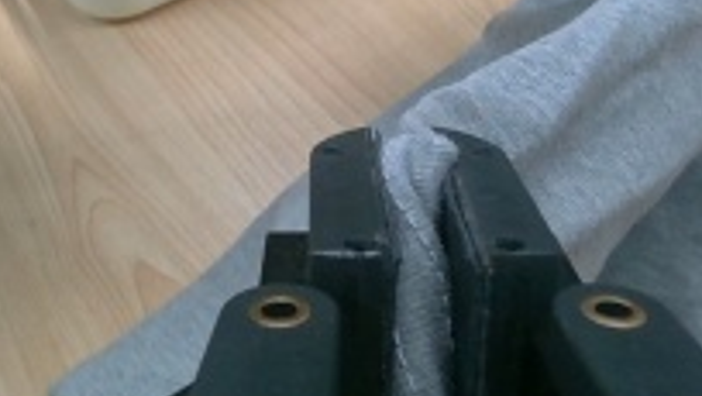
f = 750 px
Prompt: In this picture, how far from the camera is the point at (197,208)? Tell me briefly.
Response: 0.323 metres or so.

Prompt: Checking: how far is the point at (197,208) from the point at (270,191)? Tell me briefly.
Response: Somewhere around 0.032 metres.

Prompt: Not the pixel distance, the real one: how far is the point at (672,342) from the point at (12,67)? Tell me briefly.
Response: 0.399 metres

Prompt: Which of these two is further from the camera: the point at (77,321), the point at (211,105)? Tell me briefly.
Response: The point at (211,105).

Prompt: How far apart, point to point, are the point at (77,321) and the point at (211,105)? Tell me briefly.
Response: Best guess: 0.124 metres.

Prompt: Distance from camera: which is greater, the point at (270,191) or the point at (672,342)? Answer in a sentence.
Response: The point at (270,191) is further away.

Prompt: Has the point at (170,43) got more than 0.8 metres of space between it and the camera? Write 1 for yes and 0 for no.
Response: 0

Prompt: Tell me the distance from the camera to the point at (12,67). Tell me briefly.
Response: 0.395 metres.

